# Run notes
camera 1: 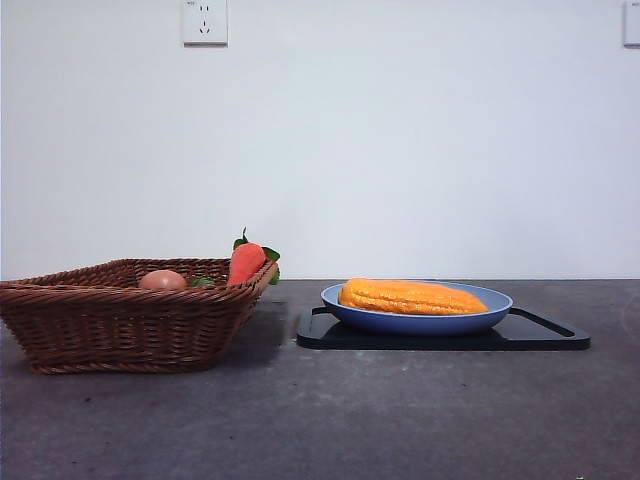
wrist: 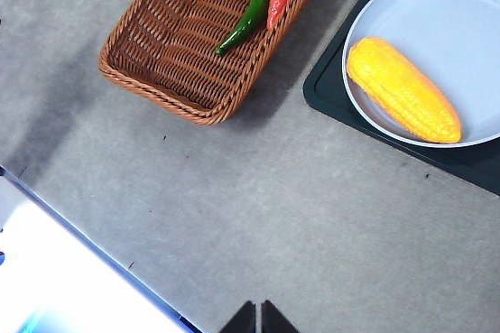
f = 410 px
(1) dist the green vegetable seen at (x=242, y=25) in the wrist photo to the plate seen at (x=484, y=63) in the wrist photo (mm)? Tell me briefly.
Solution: Somewhere around 256mm.
